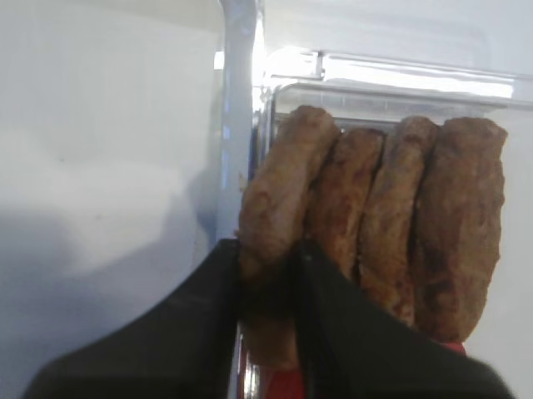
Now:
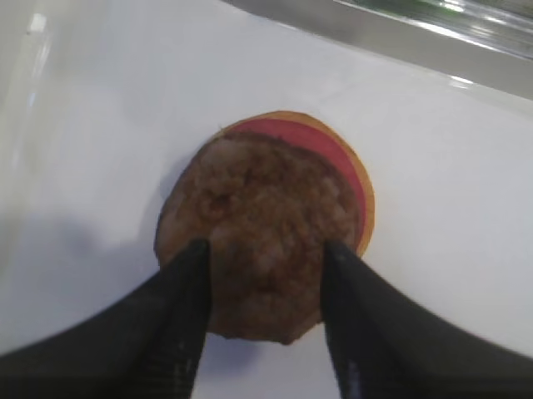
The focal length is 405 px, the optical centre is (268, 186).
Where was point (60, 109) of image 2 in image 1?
out of view
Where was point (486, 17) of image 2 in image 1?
out of view
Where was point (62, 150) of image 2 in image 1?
out of view
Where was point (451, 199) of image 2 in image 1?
out of view
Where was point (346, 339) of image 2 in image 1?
on the gripper
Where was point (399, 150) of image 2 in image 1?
out of view
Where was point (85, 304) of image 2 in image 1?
out of view
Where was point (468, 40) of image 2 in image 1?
out of view
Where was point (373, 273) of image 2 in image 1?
on the gripper
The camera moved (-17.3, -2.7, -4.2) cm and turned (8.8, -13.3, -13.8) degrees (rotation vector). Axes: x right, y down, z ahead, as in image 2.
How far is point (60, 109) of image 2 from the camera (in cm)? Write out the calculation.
Match in image 1: out of view, so can't triangulate
Depth by eye ~ 21.2 cm
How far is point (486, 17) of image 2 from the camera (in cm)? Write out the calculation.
Match in image 1: out of view, so can't triangulate
Depth by eye ~ 19.2 cm
